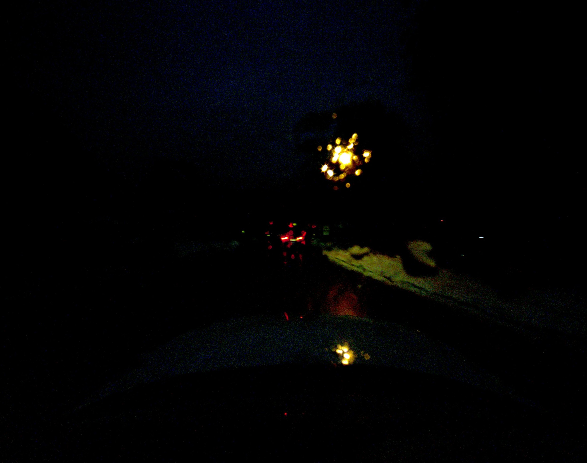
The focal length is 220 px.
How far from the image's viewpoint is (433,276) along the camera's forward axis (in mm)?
6539

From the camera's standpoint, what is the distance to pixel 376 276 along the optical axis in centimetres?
722

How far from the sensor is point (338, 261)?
432 inches

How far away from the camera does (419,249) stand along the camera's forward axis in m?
9.32

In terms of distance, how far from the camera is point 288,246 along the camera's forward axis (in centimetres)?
1813

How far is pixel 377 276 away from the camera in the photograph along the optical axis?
7.26 m

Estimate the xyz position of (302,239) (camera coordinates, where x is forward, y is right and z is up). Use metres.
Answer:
(18.23, 0.43, -0.75)

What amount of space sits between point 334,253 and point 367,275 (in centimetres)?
695

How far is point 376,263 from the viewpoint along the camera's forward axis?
9.15 metres

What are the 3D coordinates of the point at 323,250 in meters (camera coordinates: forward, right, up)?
(17.07, 2.00, -1.54)

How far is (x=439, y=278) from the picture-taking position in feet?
20.3

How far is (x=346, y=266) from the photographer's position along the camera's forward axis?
9410mm

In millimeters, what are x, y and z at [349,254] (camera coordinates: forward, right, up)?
(12881, 3054, -1424)

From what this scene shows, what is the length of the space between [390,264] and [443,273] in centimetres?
229
